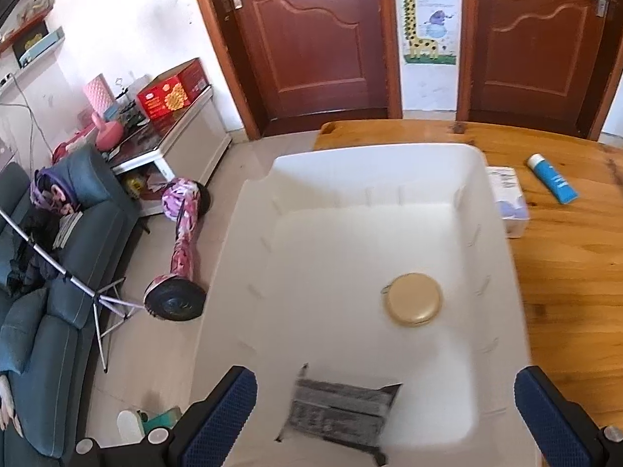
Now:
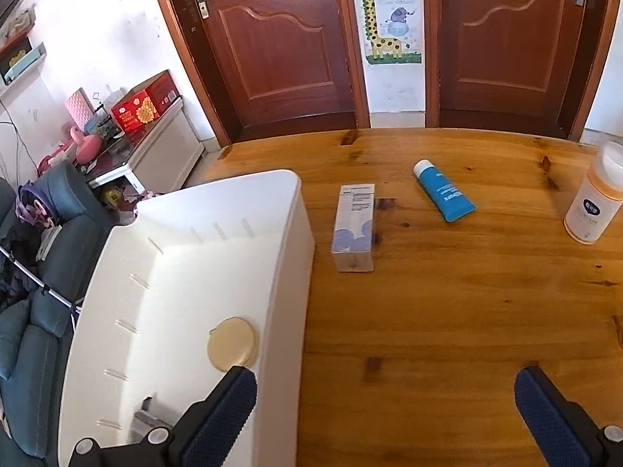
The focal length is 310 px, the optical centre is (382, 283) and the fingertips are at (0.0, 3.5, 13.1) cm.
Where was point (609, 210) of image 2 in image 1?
out of view
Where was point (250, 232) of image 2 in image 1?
[400, 200]
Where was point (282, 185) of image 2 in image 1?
[456, 158]
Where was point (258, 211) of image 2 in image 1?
[421, 180]
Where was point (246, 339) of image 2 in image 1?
[431, 292]
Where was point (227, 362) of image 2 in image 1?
[415, 316]
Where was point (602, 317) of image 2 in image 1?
out of view
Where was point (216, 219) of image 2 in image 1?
[368, 185]
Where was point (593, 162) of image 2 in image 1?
out of view
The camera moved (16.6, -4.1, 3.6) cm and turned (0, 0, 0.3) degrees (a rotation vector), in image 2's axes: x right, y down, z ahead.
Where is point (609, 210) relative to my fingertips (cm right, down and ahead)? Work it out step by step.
In image 1: out of view, so can't triangulate
Depth ≈ 23.5 cm
Right of the camera ≈ 22.1 cm
Down from the camera ≈ -7.2 cm
From the fingertips = (right, down, depth) - fingertips = (22.1, -7.2, 23.5) - (0.0, 3.5, 13.1) = (22.1, -10.7, 10.4) cm
Between the fingers? no
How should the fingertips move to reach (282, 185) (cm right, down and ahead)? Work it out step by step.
In image 1: (456, 158)
Lens distortion: too large to triangulate
Depth ≈ 25.8 cm
Right of the camera ≈ -9.0 cm
Down from the camera ≈ -8.8 cm
From the fingertips = (right, down, depth) - fingertips = (-9.0, -8.8, 25.8) - (0.0, 3.5, 13.1) = (-9.0, -12.3, 12.7) cm
Between the fingers? no
